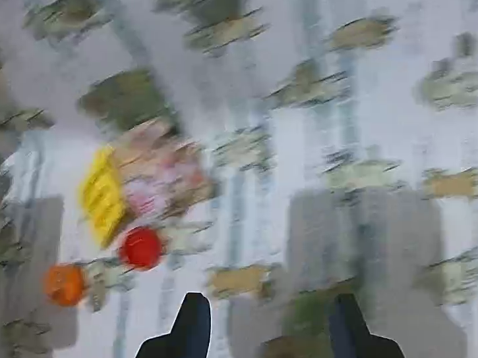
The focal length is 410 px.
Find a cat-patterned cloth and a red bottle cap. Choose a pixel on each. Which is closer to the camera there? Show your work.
Cat-patterned cloth: pixel (422, 4), depth ≈ 21.3 cm
Red bottle cap: pixel (140, 248), depth ≈ 26.5 cm
Comparison: 21.3 < 26.5
Answer: cat-patterned cloth
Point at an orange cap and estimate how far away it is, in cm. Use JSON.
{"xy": [64, 280], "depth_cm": 25.7}
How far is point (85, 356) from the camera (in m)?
0.243
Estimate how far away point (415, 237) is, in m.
0.247
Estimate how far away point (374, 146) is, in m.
0.273
